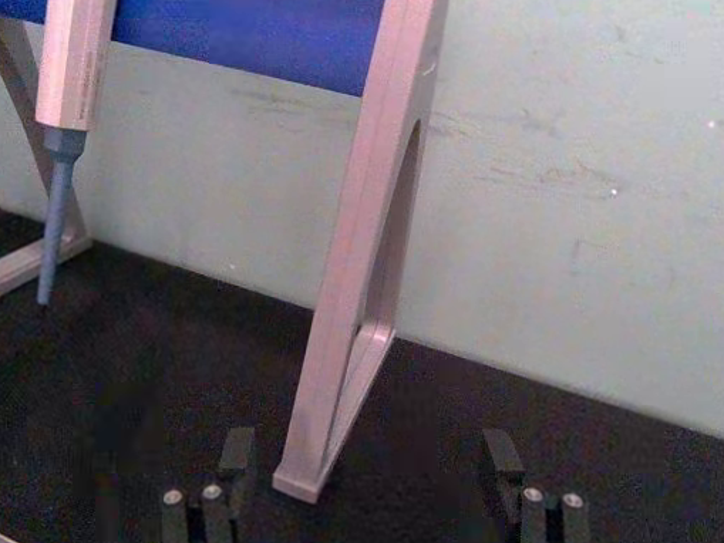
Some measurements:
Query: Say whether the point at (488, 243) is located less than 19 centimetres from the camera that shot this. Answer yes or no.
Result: no
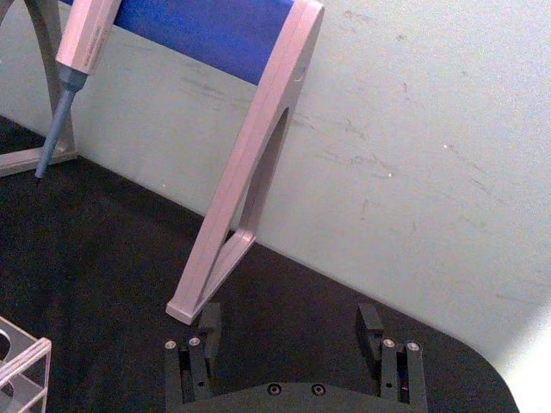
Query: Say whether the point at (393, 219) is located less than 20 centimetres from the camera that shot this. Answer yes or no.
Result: no
